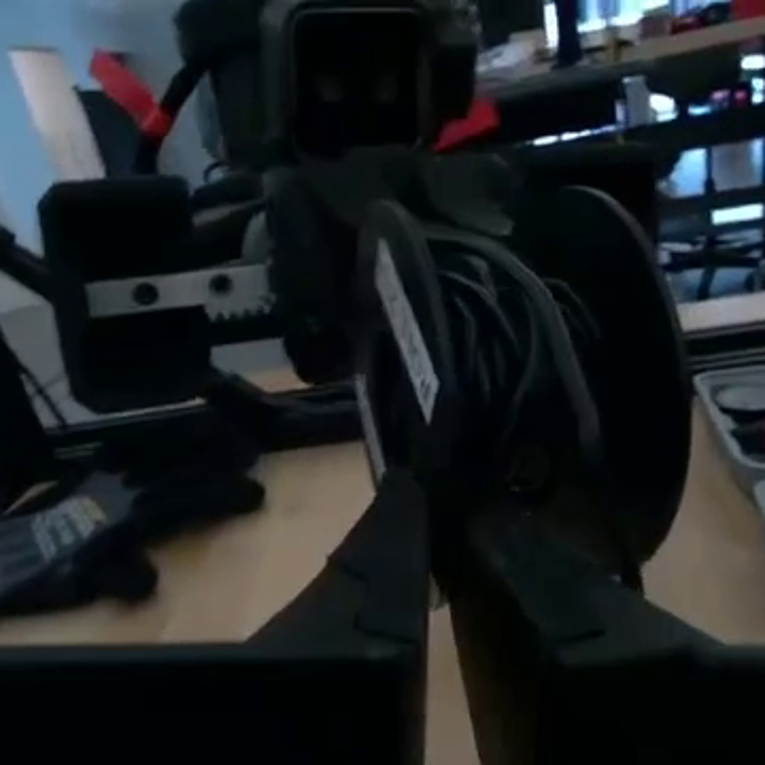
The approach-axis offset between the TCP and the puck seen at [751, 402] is 11.3 inches.
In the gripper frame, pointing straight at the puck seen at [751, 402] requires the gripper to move down.
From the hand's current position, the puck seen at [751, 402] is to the right.
